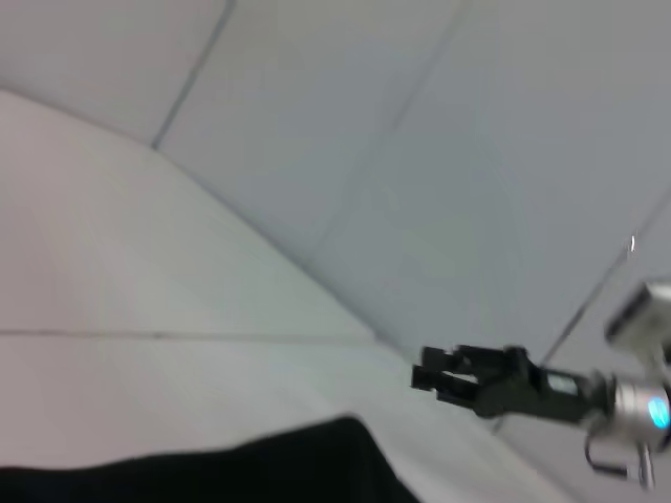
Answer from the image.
<question>Give the depth of point 77,465 relative to the camera. Report lengths in centimetres. Return JSON.</question>
<answer>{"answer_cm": 33.7}</answer>
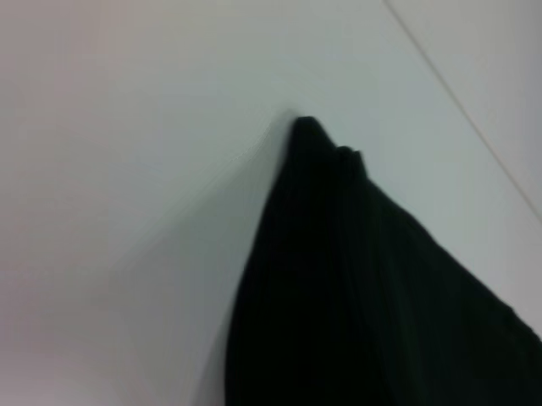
<question>Give the depth of point 199,356 relative to the camera. Report lengths in centimetres. Return JSON.</question>
<answer>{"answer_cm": 21.5}</answer>
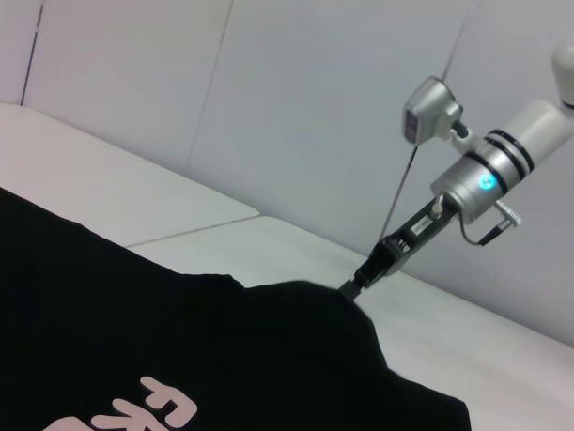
<question>Give the depth of point 314,84 relative to the camera. Report lengths in centimetres. Return JSON.</question>
<answer>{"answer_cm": 87.3}</answer>
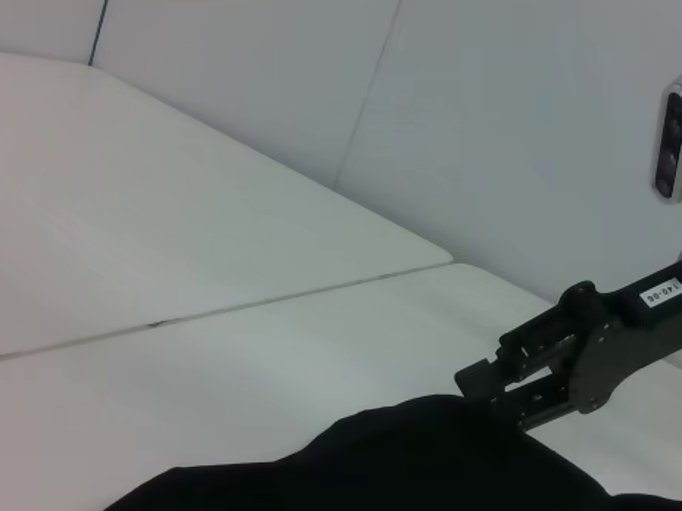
<question>Give the depth of point 561,476 relative to the camera. Report lengths in centimetres. Return JSON.</question>
<answer>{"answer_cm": 49.6}</answer>
